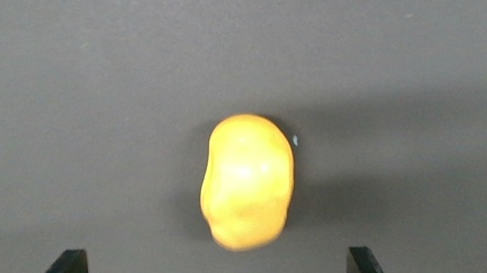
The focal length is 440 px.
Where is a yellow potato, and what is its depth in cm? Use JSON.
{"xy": [247, 187], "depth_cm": 28.4}
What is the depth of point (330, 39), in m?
0.324
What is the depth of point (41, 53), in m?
0.326
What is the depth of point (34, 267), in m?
0.351
